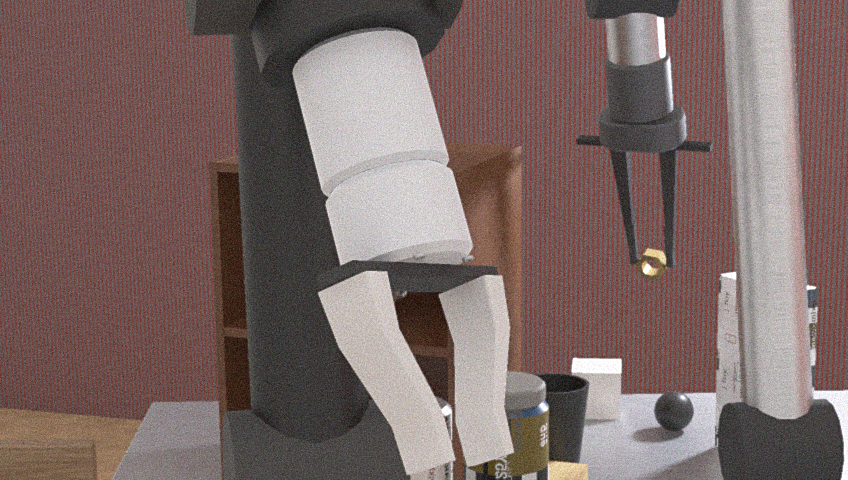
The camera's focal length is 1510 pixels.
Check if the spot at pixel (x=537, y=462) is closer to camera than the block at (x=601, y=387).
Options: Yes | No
Yes
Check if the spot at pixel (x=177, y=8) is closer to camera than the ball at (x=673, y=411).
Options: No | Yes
No
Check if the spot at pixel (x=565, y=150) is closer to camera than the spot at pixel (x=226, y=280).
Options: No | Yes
No
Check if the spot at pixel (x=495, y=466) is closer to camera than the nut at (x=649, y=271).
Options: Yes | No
Yes
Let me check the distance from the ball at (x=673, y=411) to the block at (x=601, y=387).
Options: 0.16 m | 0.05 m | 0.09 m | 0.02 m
0.09 m
